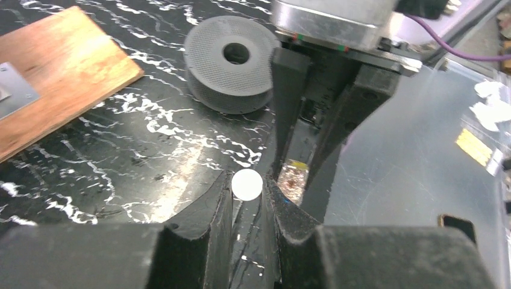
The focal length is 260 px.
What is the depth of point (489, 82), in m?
0.71
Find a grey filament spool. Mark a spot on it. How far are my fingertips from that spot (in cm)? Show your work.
Where the fingertips would meet: at (246, 178), depth ~ 14.9 cm
Grey filament spool: at (229, 44), depth ~ 51.1 cm
Ahead = object depth - fingertip depth = 51.1 - 14.9 = 36.2 cm
Right of the fingertips ~ -3.9 cm
Down from the fingertips ~ -21.9 cm
Straight-line distance = sqrt(ahead**2 + right**2 + down**2) = sqrt(36.2**2 + (-3.9)**2 + (-21.9)**2) = 42.5 cm
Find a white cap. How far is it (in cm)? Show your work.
Pixel: (247, 180)
Opposite edges: (247, 168), (247, 200)
Apparent size = 200 - 168 = 32 px
True size ~ 1.6 cm
Depth = focal length * true size / apparent size = 260 * 1.6 / 32 = 13.0 cm
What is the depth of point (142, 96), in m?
0.50
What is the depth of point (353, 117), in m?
0.17
